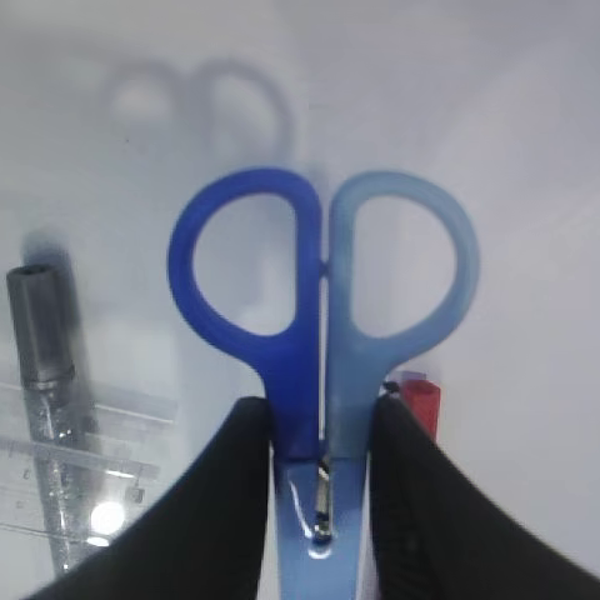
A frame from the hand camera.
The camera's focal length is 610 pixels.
The planar move that aligns the end effector with the scissors is 0.1 cm to the left and 0.3 cm down.
